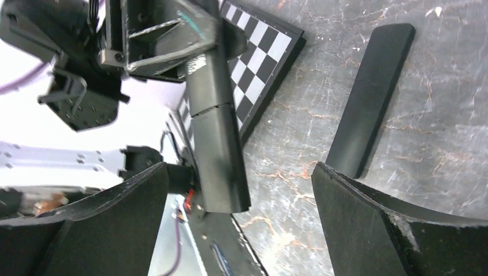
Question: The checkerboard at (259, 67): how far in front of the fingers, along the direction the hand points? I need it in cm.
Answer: 24.5

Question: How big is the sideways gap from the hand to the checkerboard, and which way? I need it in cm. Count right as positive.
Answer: 2.8

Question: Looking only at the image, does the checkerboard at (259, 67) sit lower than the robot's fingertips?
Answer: no

